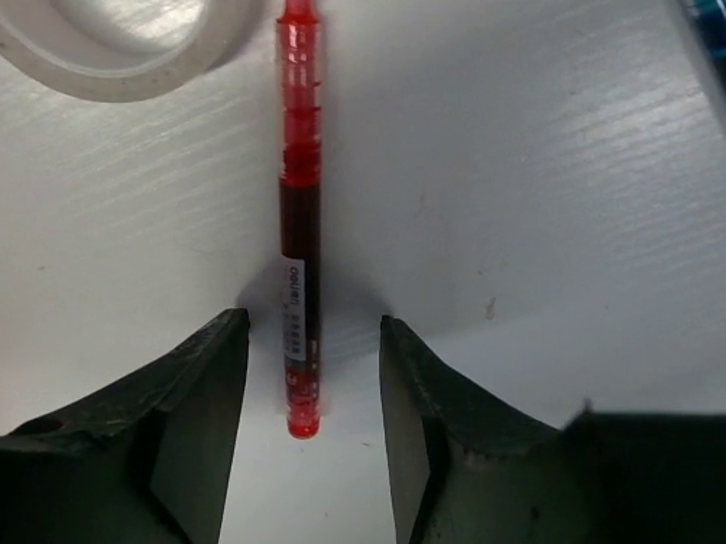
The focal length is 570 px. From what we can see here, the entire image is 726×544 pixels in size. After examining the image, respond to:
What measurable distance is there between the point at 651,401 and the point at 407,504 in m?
0.10

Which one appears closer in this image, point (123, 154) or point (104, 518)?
point (104, 518)

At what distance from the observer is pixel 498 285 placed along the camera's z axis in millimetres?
145

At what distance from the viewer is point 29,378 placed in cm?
16.1

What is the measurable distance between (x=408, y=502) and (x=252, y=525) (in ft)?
0.41

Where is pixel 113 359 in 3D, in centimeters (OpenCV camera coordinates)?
(-7.1, 2.5, 15.7)

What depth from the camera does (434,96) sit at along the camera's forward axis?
122 mm

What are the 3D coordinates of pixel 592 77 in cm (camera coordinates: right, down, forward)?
(4.8, -4.1, 12.1)

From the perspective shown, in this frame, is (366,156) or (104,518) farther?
(366,156)

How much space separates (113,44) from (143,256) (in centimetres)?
5.1

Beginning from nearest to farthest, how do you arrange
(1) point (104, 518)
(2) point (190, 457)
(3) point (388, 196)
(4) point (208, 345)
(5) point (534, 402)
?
(1) point (104, 518) < (2) point (190, 457) < (4) point (208, 345) < (3) point (388, 196) < (5) point (534, 402)

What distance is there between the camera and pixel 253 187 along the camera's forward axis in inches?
5.20

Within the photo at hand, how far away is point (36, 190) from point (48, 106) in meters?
0.02

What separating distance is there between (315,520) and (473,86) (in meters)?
0.14

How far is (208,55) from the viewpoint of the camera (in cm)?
10.5

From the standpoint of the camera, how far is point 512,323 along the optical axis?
15.1 centimetres

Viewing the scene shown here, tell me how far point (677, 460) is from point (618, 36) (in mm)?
107

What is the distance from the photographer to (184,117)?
0.12 meters

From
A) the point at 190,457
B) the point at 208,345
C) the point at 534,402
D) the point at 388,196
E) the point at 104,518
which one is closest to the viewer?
the point at 104,518

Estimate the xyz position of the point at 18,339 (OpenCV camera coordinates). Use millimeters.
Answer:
(-97, 19, 154)

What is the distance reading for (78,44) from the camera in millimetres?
110

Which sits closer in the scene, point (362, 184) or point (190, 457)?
point (190, 457)

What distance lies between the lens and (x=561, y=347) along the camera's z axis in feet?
0.51
